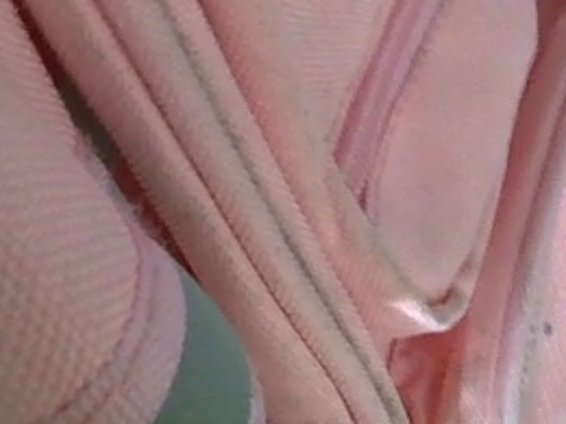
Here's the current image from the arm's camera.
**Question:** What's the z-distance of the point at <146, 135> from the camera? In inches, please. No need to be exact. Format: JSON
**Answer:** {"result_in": 3}

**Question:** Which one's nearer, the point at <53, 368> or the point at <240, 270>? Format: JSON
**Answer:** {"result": "point at <53, 368>"}

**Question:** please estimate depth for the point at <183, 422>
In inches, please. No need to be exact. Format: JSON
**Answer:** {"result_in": 2}

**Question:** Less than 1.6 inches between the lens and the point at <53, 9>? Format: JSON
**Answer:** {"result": false}

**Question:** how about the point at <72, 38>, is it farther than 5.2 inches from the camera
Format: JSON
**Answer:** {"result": false}

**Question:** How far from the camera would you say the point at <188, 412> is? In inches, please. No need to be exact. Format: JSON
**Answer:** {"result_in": 2}

